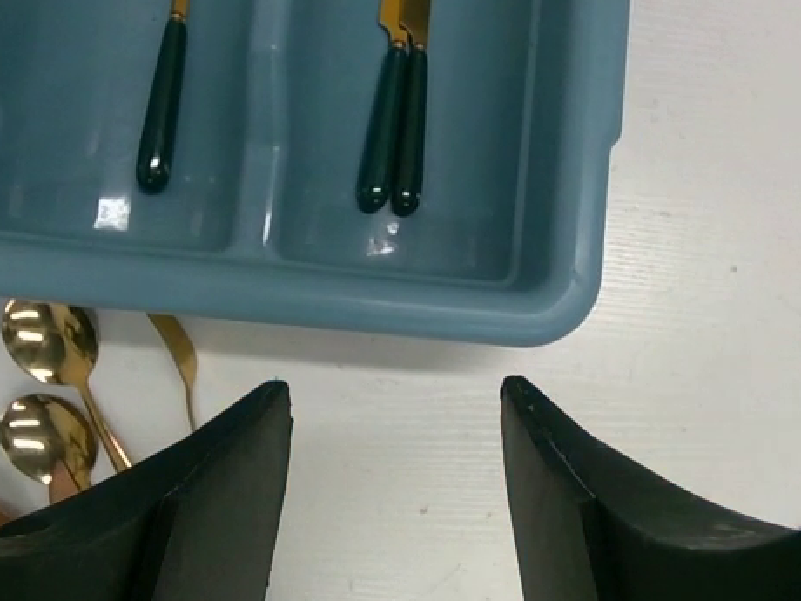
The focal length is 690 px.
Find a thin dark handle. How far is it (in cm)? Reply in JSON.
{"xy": [159, 135], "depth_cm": 32.5}
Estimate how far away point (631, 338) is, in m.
0.353
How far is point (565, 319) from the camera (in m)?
0.259
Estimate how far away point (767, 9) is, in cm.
37.0
